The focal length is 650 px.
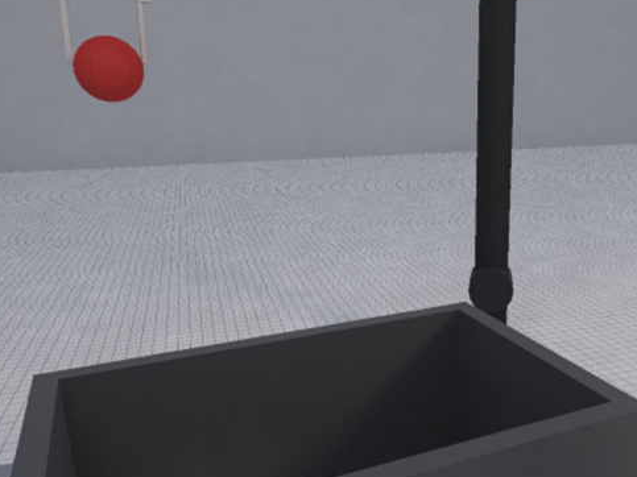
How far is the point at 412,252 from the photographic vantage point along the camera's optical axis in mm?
1359

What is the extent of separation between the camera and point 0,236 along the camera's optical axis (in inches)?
67.62

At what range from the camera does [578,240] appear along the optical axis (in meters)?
1.388

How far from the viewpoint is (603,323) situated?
88.8 centimetres

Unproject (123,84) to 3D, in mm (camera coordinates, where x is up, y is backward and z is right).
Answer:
(173, -792, -216)

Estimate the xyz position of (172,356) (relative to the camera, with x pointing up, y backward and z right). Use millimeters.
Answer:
(-77, -436, -92)

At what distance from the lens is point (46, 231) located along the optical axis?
1758 mm

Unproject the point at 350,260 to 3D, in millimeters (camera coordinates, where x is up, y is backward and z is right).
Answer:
(-45, -1322, 66)

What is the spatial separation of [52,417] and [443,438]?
0.285 meters

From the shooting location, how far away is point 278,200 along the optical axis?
6.835 feet

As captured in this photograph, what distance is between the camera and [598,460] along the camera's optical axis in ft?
1.025

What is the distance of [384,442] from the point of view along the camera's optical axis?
491 millimetres

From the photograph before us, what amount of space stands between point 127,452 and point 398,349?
0.635 feet

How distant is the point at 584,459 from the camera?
0.309 metres

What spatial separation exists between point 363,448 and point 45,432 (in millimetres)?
227
